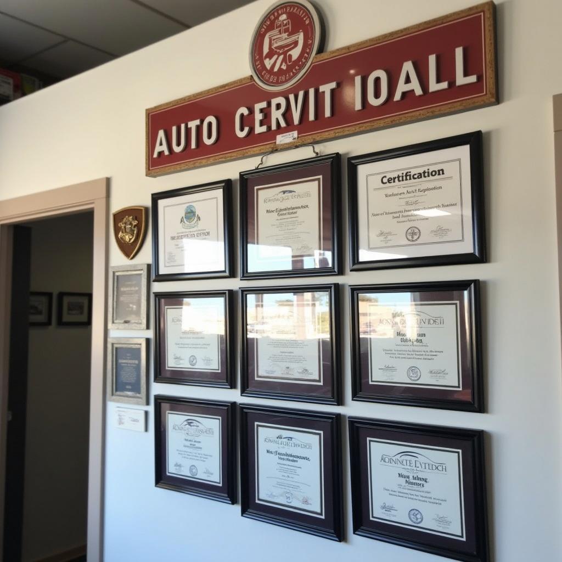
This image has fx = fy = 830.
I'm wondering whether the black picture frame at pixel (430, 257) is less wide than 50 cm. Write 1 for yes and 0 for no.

1

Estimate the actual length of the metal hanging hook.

17 cm

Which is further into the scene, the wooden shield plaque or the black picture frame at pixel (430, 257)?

The wooden shield plaque

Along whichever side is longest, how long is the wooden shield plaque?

19 cm

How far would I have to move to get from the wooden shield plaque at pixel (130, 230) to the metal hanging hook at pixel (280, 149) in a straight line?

71 cm

